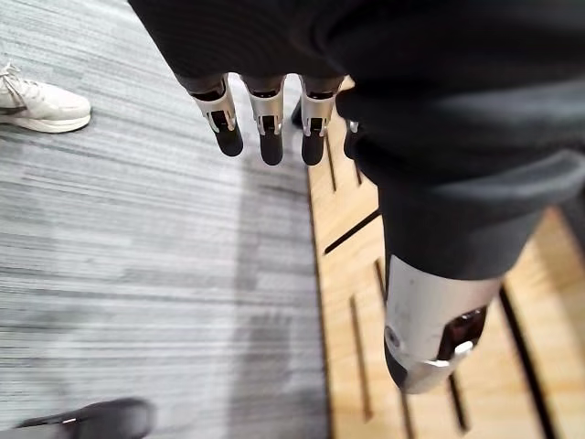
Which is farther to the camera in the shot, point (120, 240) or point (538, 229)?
point (120, 240)

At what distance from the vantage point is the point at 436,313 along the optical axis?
0.279ft

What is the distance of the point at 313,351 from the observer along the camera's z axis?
675 millimetres

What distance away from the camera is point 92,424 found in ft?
1.514

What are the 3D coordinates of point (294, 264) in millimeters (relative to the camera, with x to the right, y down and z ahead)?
(-14, 99, 743)

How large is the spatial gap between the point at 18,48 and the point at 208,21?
0.961 metres

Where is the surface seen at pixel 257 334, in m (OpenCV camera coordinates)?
(-0.098, 0.243, 0.633)

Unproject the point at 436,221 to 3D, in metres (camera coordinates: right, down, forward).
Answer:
(0.032, -0.001, 0.066)

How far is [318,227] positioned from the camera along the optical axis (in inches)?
31.31

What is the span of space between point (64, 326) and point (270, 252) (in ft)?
1.403

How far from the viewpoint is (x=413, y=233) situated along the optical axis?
7.2 cm

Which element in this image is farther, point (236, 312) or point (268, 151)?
point (236, 312)

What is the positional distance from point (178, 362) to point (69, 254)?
299 millimetres

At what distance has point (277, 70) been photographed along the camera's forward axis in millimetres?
83

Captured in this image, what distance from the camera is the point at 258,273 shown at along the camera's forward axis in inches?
27.15

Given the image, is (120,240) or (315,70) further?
(120,240)

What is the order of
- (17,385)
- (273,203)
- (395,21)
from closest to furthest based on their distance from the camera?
1. (395,21)
2. (17,385)
3. (273,203)

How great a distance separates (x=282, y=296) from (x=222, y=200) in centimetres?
29.4

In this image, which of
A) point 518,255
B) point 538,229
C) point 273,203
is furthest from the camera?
point 273,203

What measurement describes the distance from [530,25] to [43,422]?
0.689 meters

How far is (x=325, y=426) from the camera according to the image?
62.3cm

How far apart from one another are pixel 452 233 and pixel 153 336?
0.619 m

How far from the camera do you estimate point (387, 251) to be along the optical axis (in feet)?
0.282
